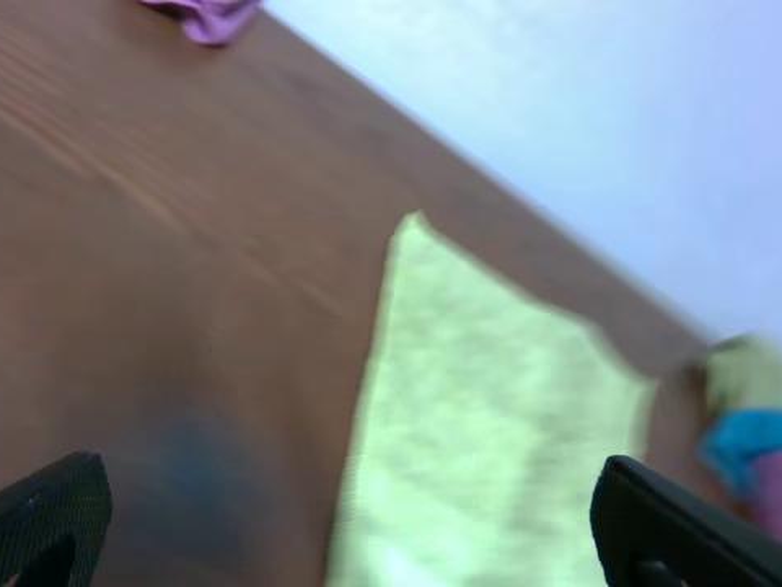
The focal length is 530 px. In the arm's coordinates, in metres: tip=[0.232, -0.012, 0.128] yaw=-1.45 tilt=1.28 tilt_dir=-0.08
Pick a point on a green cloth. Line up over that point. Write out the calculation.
Green cloth: at (502, 398)
Where the gripper would land: below the image
Offset right in the image ~ 0.231 m
Offset up in the image ~ 0.172 m
Image right, in the arm's axes = (cos(yaw), sin(yaw)) = (cos(-1.45), sin(-1.45)) = (0.121, -0.993)
Image up, in the arm's axes = (-sin(yaw), cos(yaw)) = (0.993, 0.121)
Move = offset right * image right + offset up * image up = 0.231 * (0.121, -0.993) + 0.172 * (0.993, 0.121) = (0.199, -0.209) m
New position = tip + move = (0.232, -0.012) + (0.199, -0.209) = (0.431, -0.221) m
Length of the move = sqrt(0.199**2 + (-0.209)**2) = 0.289 m
Lined up before the move (within 0.02 m)? 0.289 >= 0.02, so no
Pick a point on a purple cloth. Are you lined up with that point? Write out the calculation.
Purple cloth: at (217, 31)
Where the gripper would land: below the image
Offset right in the image ~ -0.047 m
Offset up in the image ~ 0.406 m
Image right, in the arm's axes = (cos(yaw), sin(yaw)) = (cos(-1.45), sin(-1.45)) = (0.121, -0.993)
Image up, in the arm's axes = (-sin(yaw), cos(yaw)) = (0.993, 0.121)
Move = offset right * image right + offset up * image up = -0.047 * (0.121, -0.993) + 0.406 * (0.993, 0.121) = (0.397, 0.096) m
New position = tip + move = (0.232, -0.012) + (0.397, 0.096) = (0.629, 0.084) m
Length of the move = sqrt(0.397**2 + 0.096**2) = 0.408 m
Lined up (within 0.02 m)? 0.408 >= 0.02, so no
